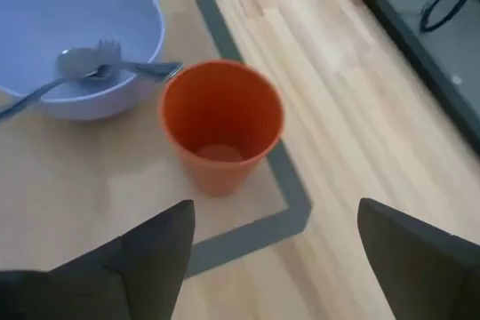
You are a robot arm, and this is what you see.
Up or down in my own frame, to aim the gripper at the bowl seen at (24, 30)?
In the gripper's frame, the vertical direction toward the bowl seen at (24, 30) is up.
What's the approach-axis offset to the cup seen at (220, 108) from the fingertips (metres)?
Only counting the approach direction, the cup seen at (220, 108) is forward of the fingertip plane by 0.14 m.
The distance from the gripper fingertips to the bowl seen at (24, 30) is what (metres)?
Distance from the claw tips to the bowl seen at (24, 30) is estimated at 0.30 m.
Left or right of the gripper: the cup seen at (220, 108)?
Horizontally, the cup seen at (220, 108) is offset from the gripper to the left.
